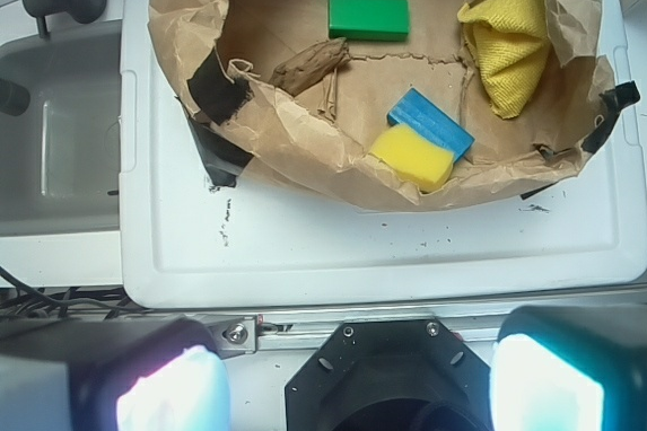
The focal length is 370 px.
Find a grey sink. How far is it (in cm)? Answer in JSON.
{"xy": [55, 149], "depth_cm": 30.3}
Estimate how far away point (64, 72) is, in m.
0.306
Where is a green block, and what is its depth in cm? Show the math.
Location: (368, 17)
Edges: (329, 16), (409, 19)
Apparent size = sqrt((409 - 329)^2 + (19 - 16)^2) = 80 px
Physical size: about 6.1 cm
Depth = focal length * physical size / apparent size = 370 * 6.1 / 80 = 28.2 cm
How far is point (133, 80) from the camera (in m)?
0.292
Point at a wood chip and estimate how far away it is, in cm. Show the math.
Location: (308, 64)
Edges: (301, 52), (319, 80)
Apparent size = sqrt((319 - 301)^2 + (80 - 52)^2) = 33 px
Physical size: about 2.4 cm
Depth = focal length * physical size / apparent size = 370 * 2.4 / 33 = 26.9 cm
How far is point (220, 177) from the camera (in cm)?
28.1
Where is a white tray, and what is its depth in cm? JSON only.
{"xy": [373, 256], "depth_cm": 28.2}
